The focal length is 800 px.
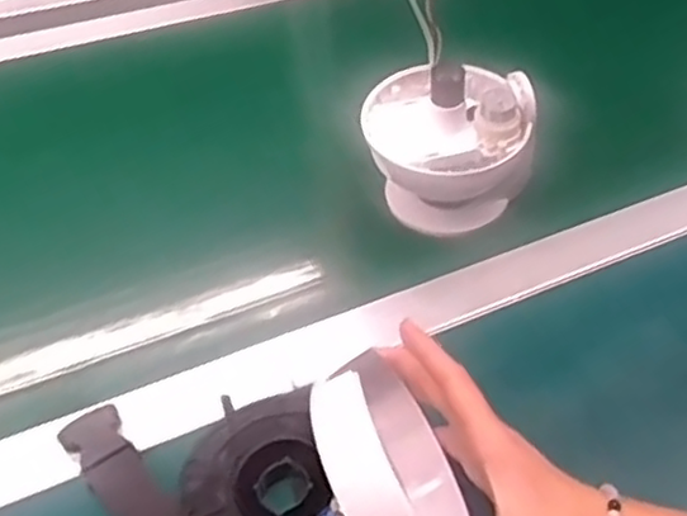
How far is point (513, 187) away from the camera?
0.58 m

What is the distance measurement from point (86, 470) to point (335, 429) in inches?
6.77

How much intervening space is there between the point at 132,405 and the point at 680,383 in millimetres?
326

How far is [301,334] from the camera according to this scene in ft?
1.77

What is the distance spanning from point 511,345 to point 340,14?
50.1 cm

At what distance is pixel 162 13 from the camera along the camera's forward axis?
89.8 cm

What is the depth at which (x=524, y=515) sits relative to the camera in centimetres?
37.2

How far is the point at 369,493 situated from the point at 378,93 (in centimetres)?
30.9

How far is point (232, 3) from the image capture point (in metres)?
0.88

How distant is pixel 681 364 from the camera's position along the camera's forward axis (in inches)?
19.31

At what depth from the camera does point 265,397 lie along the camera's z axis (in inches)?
19.26

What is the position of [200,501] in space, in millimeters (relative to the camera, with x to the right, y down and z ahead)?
(-68, 118, 434)

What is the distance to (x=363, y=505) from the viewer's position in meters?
0.35

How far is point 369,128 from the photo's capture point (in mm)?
546

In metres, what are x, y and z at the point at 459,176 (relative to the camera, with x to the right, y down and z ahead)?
(0.077, -0.054, 0.522)

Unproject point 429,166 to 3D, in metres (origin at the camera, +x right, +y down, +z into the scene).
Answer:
(0.058, -0.061, 0.527)
